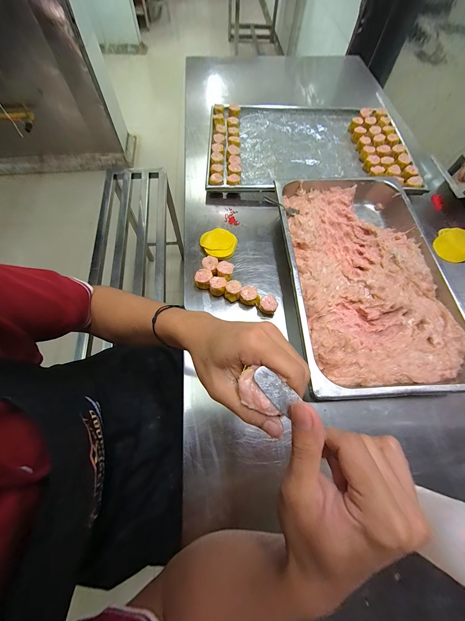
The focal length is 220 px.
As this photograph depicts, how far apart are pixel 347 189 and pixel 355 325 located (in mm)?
388

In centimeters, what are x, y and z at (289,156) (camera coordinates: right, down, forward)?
(18.3, -49.1, 71.6)

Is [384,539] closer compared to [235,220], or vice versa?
[384,539]

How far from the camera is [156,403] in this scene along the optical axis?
44.0 cm

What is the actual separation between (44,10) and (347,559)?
2403 millimetres

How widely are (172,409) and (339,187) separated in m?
0.67

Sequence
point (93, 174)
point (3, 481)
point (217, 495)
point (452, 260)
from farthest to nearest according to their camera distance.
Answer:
1. point (93, 174)
2. point (452, 260)
3. point (217, 495)
4. point (3, 481)

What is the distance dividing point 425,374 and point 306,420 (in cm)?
37.5

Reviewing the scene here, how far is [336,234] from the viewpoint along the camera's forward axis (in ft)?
1.80

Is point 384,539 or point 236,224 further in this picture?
point 236,224

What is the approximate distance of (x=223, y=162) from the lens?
669 millimetres

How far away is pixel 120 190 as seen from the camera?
1.03m

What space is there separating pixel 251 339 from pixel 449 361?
1.487 ft

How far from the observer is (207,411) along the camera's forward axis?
41.1 cm

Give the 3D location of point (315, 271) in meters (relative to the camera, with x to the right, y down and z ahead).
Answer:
(0.177, -0.082, 0.476)

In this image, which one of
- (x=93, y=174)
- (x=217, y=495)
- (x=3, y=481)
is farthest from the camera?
(x=93, y=174)

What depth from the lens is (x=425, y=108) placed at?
124.2 centimetres

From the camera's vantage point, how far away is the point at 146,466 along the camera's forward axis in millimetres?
389

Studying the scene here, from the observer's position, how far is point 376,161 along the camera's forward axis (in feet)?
2.19

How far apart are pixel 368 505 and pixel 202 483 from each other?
310 mm

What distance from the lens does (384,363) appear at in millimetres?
401

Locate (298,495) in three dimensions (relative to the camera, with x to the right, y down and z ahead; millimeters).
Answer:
(45, 125, 151)

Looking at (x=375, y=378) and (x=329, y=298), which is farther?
(x=329, y=298)
